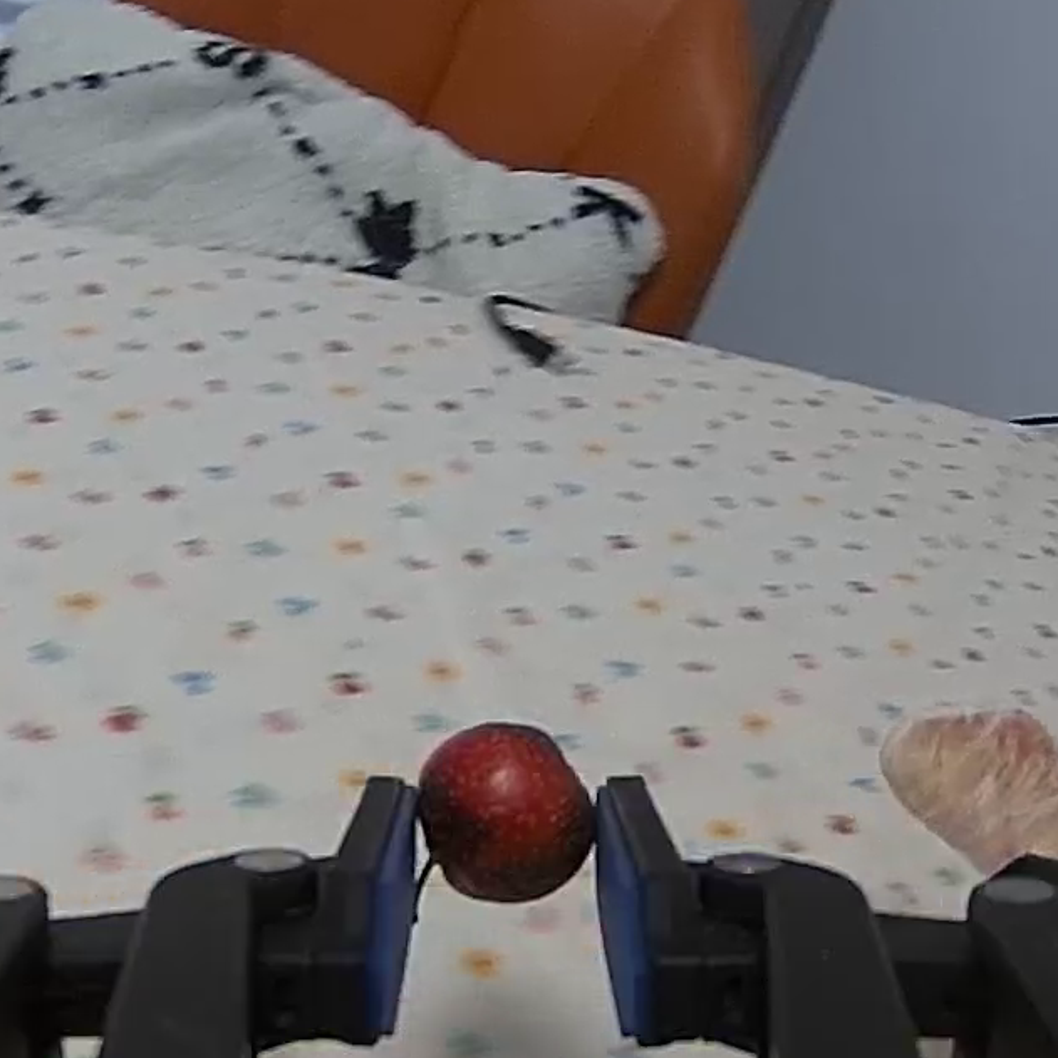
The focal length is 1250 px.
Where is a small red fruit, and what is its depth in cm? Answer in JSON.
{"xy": [507, 810], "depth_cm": 14.8}
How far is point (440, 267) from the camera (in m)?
0.819
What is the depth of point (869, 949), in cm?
9.0
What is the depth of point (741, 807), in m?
0.303
